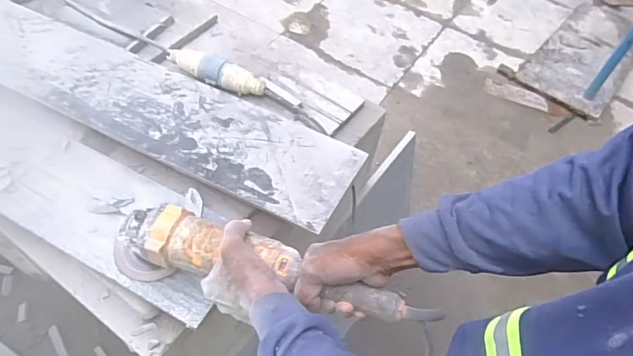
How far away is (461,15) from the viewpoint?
7.904ft

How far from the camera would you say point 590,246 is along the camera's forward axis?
0.398 meters

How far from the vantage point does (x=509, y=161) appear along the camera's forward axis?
5.945 ft

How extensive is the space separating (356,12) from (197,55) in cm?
164.2

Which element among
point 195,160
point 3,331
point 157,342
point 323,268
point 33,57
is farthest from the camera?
point 3,331

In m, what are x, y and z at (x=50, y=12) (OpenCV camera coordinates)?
(-0.539, -0.334, 0.949)

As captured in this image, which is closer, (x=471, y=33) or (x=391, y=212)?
(x=391, y=212)

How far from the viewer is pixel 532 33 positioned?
2385 millimetres

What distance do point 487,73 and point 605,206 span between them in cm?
193.5

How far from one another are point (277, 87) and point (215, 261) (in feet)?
1.348

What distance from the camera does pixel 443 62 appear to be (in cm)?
217.8

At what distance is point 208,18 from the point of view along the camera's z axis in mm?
1015

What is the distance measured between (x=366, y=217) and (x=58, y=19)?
35.19 inches

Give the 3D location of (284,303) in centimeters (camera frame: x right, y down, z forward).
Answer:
(-3.0, 12.0, 45.0)

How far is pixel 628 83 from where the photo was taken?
220.0 centimetres

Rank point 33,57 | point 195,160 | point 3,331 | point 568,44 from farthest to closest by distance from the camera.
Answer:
point 568,44 > point 3,331 > point 33,57 > point 195,160

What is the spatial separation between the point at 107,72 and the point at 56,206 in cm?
27.5

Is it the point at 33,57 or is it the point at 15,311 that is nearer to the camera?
the point at 33,57

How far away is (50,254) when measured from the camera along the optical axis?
0.657 m

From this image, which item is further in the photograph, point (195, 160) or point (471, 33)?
point (471, 33)

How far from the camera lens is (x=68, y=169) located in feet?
2.364

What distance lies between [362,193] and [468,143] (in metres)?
0.933

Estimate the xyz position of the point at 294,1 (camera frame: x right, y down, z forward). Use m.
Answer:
(-0.110, -0.873, 2.318)
